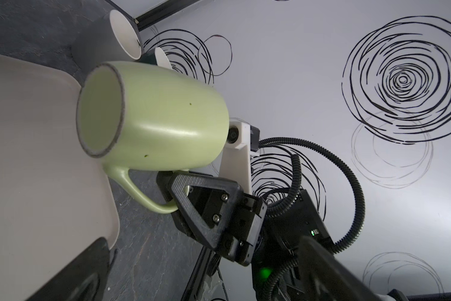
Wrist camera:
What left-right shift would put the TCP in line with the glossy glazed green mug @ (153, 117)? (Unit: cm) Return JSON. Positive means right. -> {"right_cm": -3}
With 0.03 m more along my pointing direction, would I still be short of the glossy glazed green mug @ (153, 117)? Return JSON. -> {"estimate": true}
